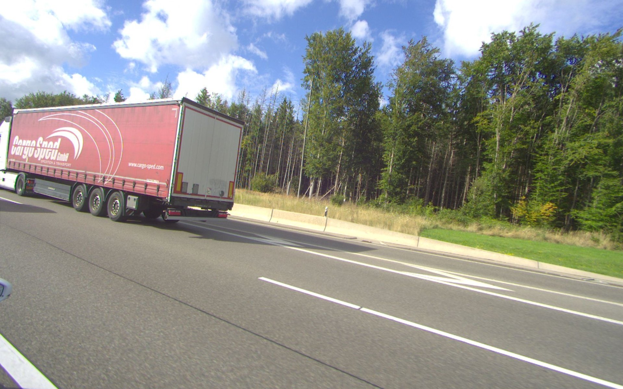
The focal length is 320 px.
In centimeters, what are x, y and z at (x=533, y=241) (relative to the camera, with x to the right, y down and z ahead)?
(1625, 274, 2361)

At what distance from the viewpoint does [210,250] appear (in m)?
8.00

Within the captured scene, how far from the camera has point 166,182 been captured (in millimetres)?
9367

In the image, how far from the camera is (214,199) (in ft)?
31.0

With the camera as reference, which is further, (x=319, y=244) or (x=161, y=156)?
(x=319, y=244)

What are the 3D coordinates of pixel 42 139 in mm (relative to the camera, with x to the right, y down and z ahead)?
(-11993, -2719, 14222)

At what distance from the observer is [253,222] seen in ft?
60.2

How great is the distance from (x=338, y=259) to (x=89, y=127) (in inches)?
414

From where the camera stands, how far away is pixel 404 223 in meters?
20.9

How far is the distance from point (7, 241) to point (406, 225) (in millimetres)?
18752

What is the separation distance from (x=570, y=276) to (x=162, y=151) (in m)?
15.4

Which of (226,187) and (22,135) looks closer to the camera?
(226,187)

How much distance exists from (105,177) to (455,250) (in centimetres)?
1454

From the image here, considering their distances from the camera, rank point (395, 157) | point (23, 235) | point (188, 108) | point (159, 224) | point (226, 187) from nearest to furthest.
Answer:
1. point (23, 235)
2. point (188, 108)
3. point (226, 187)
4. point (159, 224)
5. point (395, 157)

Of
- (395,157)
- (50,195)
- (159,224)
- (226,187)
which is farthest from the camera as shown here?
(395,157)

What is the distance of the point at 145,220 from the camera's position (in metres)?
10.3

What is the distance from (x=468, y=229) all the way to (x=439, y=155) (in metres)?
53.2

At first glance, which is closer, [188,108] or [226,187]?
[188,108]

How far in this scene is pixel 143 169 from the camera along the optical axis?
1004 cm

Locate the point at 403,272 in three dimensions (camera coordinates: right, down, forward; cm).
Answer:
(243, 179, 860)

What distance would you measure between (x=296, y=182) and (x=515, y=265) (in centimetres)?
6068

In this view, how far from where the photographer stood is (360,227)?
1666 centimetres

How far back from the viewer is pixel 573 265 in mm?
15463
